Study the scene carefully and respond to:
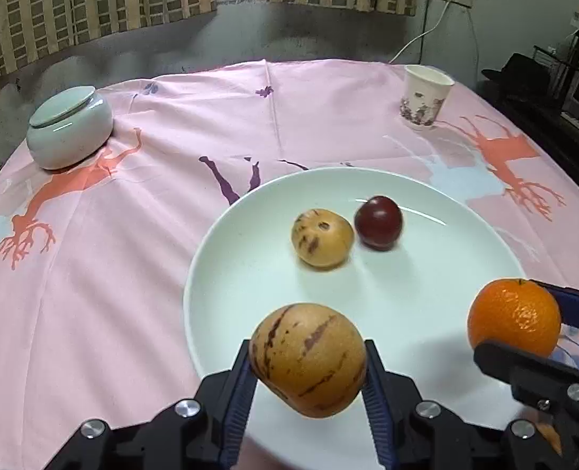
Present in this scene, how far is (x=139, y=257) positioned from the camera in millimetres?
262

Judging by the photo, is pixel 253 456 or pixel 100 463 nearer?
pixel 100 463

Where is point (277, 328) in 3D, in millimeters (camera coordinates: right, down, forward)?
(-4, 29, 97)

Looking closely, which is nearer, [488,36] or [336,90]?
[336,90]

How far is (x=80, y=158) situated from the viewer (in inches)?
14.80

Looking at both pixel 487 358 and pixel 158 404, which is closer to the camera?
pixel 487 358

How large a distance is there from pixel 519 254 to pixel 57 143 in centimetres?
56.2

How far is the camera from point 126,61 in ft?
2.901

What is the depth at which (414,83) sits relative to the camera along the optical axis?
38.4 centimetres

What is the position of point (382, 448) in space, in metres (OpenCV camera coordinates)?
(0.025, 0.057, 0.072)

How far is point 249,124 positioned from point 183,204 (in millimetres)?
171

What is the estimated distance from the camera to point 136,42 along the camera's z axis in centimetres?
85.0

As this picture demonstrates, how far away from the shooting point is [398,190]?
11.37 inches

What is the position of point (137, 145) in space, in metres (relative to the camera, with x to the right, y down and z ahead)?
(-0.202, -0.122, 0.392)

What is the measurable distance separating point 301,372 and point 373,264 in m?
0.179

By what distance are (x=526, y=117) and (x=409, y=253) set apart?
1.083m

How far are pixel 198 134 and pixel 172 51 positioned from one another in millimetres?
745

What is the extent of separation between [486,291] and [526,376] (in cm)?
4.4

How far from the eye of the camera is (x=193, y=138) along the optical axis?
0.395m

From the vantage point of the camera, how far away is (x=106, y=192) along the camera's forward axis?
0.324m

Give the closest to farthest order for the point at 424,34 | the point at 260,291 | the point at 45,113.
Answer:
the point at 260,291 → the point at 45,113 → the point at 424,34

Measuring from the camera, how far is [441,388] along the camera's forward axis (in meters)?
0.182

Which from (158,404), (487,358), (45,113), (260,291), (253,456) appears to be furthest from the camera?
(45,113)
